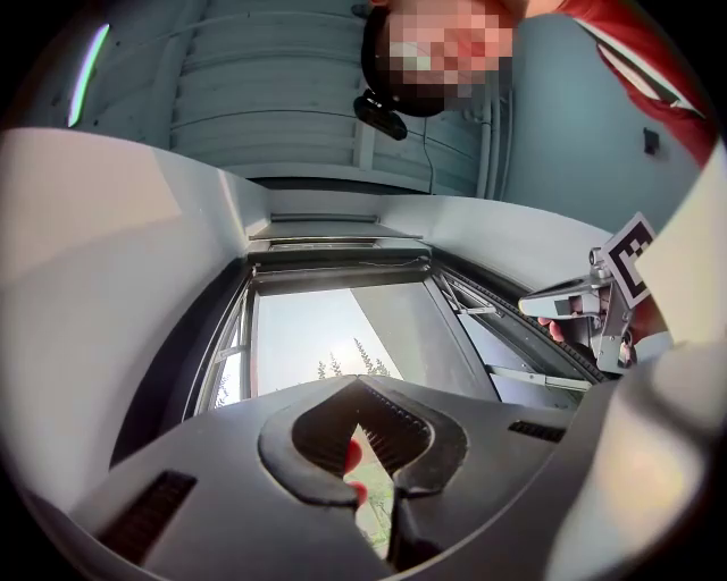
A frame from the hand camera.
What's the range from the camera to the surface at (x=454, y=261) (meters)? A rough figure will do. 0.61 meters
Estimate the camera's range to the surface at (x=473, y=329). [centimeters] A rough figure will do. 53 centimeters
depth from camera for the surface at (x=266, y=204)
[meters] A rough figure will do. 0.83 meters
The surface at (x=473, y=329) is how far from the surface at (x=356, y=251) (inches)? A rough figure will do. 19 inches
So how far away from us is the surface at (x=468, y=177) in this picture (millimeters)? 1630 millimeters
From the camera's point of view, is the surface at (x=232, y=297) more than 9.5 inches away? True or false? true
